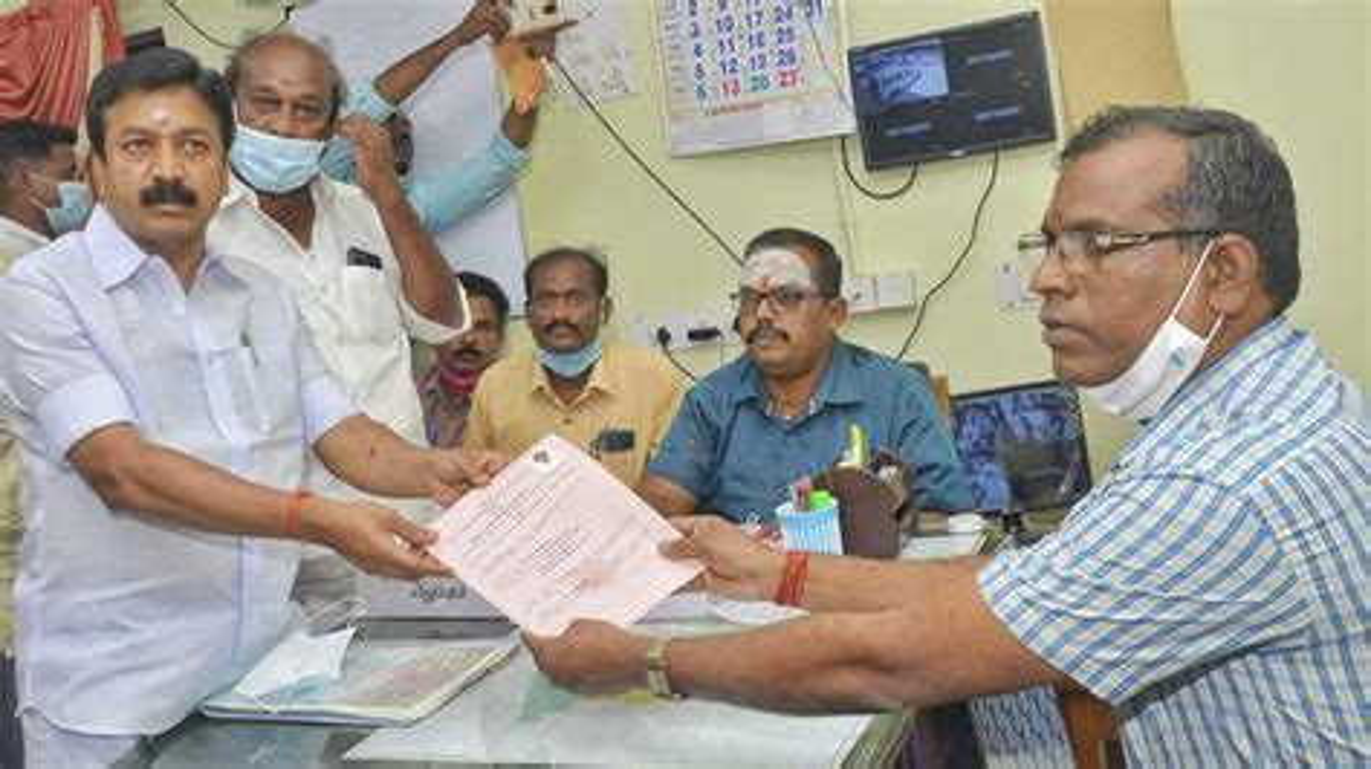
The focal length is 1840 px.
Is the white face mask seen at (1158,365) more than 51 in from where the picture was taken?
Yes
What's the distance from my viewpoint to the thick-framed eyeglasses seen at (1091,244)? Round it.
165 cm
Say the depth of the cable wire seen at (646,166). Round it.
336 cm
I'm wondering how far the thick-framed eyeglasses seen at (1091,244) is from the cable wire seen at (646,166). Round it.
179 cm
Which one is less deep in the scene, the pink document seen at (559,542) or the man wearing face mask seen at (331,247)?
The pink document
